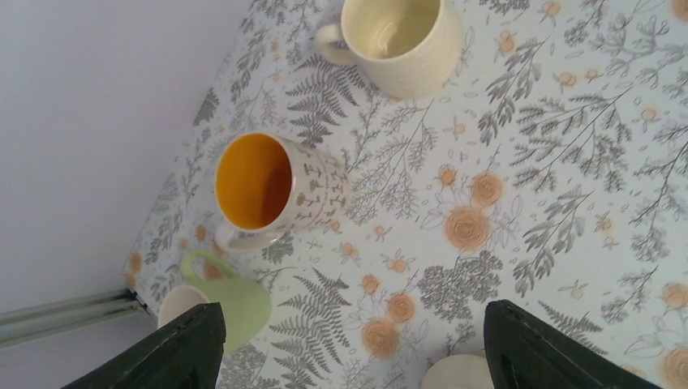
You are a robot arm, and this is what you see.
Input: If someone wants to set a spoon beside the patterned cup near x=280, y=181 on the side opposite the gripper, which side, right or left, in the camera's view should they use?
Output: left
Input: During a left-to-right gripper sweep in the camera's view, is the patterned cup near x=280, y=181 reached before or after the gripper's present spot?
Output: before
